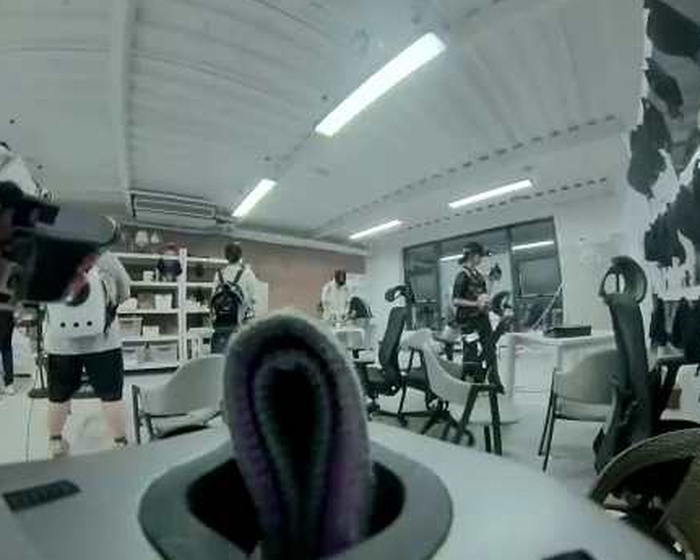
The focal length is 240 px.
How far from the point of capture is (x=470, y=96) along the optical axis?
2.02 m

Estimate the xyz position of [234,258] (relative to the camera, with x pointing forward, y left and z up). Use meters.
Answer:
(2.216, 1.119, 0.221)

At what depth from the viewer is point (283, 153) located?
2795 mm

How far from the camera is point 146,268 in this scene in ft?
10.47

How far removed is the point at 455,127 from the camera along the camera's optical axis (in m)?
2.49

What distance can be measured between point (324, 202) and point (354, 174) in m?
1.02

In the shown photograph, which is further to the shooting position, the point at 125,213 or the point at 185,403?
the point at 125,213

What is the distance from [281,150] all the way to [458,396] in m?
3.01

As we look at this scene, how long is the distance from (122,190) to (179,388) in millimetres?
3382

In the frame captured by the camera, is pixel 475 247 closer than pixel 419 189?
Yes

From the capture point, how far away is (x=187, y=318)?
11.444 ft

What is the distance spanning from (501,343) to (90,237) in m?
5.47

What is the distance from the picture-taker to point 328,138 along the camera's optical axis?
8.055 ft

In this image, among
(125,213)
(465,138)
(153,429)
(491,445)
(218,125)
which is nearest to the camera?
(153,429)

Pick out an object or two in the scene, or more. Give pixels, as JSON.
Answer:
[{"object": "dark purple cloth", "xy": [294, 427]}]

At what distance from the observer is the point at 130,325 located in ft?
8.93

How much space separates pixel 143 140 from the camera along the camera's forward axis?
1.96m

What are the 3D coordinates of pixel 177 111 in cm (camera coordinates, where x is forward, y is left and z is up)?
(175.9, 158.1, 170.0)
